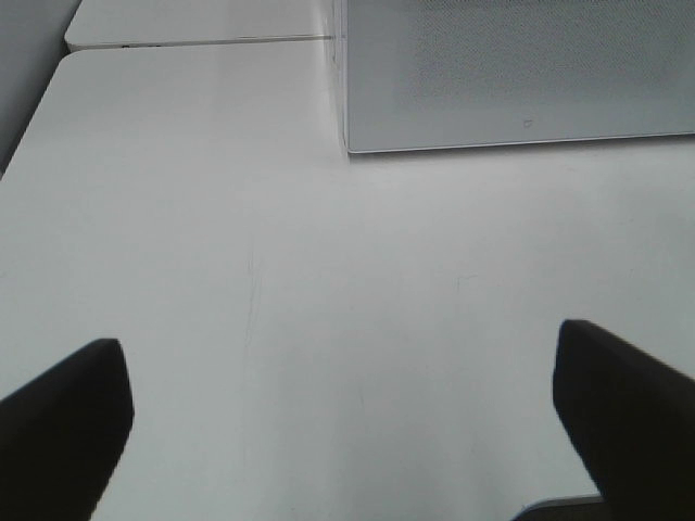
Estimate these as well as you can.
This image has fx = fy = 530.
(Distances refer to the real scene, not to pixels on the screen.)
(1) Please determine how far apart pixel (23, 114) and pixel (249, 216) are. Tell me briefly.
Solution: Somewhere around 0.339 m.
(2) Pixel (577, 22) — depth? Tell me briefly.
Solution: 0.430 m, roughly.
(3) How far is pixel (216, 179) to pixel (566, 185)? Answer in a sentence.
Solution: I get 0.327 m.
